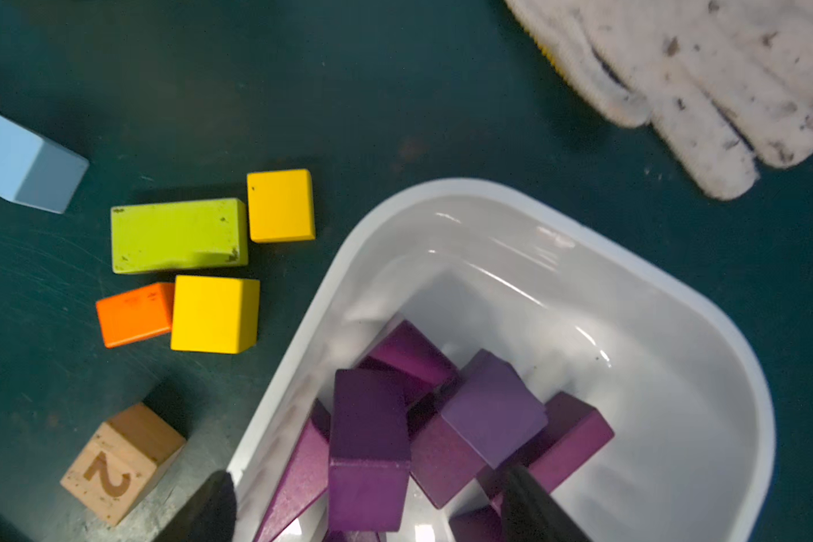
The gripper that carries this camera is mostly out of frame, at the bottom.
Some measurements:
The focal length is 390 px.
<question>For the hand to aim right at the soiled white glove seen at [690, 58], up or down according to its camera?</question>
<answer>up</answer>
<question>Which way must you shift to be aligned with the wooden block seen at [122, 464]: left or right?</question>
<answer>left</answer>
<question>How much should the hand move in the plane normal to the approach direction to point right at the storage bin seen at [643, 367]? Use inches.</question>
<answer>right 5.2 / down 1.2</answer>
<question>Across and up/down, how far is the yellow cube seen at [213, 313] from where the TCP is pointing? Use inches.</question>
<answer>left 2.5 / up 0.0</answer>
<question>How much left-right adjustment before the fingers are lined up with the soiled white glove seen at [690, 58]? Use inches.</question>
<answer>right 6.5</answer>
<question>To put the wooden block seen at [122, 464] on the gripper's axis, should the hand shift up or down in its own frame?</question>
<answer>down</answer>
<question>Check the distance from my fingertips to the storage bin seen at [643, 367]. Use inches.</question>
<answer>6.3</answer>
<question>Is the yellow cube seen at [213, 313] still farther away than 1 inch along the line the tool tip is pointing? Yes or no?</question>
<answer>Yes</answer>
